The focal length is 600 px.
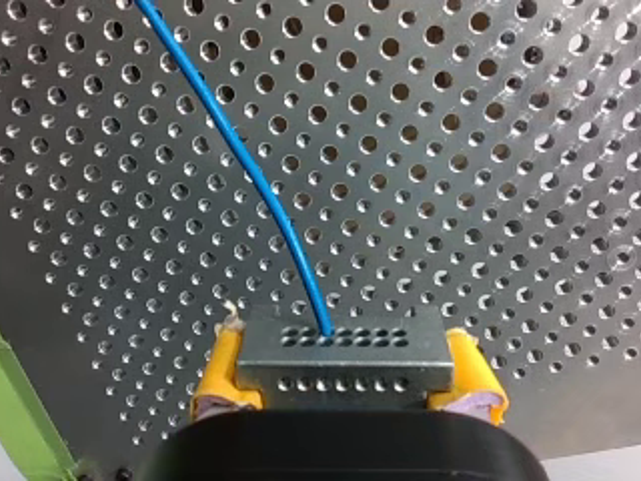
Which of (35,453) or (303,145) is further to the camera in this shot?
(35,453)

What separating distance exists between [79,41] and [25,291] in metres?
0.146

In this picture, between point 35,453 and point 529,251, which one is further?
point 35,453

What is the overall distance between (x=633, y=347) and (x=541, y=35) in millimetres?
177

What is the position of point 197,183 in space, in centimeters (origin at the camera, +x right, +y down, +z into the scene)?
(-6.3, -2.9, 31.0)

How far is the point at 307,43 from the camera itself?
27.7cm

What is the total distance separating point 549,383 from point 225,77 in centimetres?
24.3

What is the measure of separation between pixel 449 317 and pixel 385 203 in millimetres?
77

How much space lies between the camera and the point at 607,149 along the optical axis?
0.285 meters

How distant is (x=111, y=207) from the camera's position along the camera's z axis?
323 mm

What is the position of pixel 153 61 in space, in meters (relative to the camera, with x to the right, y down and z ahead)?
(-0.078, -0.084, 0.287)

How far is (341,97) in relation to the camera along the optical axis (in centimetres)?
28.5

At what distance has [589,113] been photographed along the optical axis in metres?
0.278

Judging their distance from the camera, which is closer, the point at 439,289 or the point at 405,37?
the point at 405,37

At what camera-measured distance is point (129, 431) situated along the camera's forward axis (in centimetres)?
38.5

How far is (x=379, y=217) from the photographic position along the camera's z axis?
1.014 ft

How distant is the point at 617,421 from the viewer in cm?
34.8
